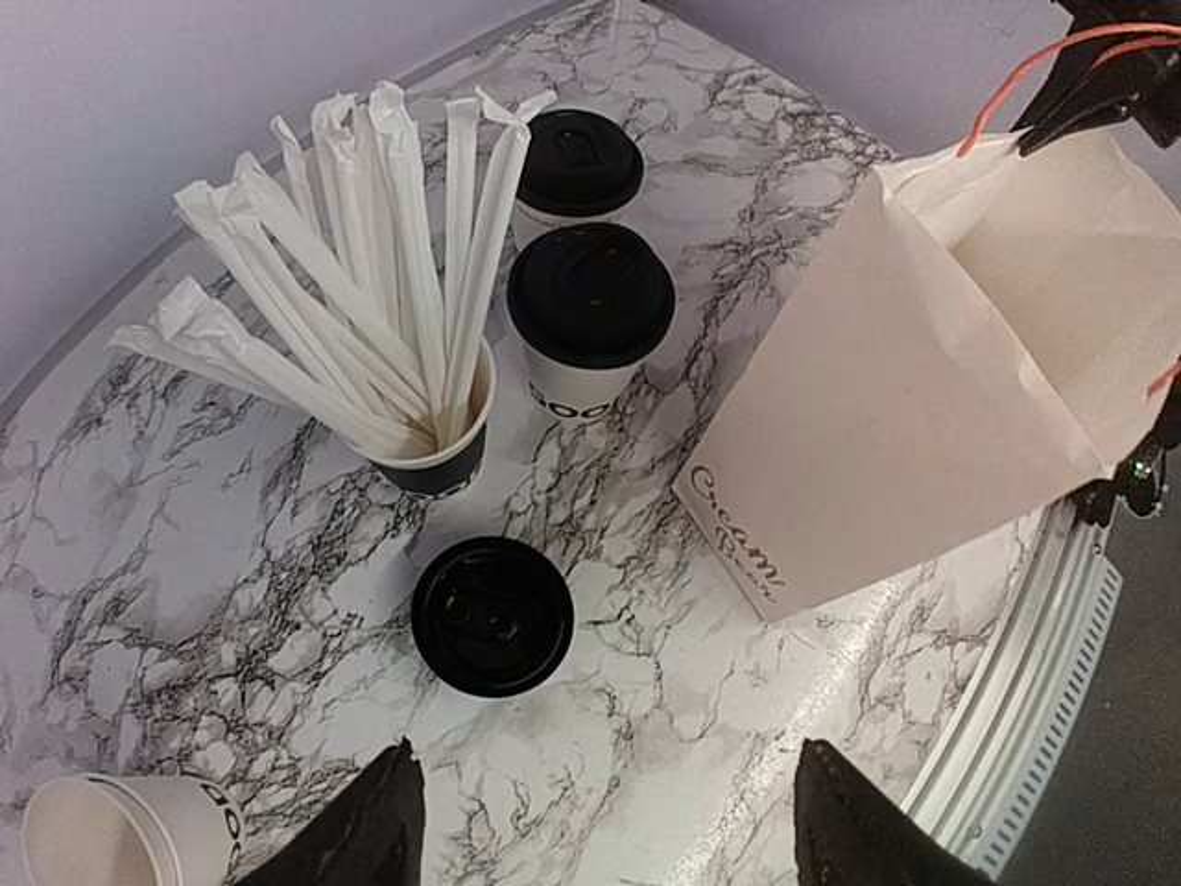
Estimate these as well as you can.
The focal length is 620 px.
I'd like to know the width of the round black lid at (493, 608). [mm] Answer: 89 millimetres
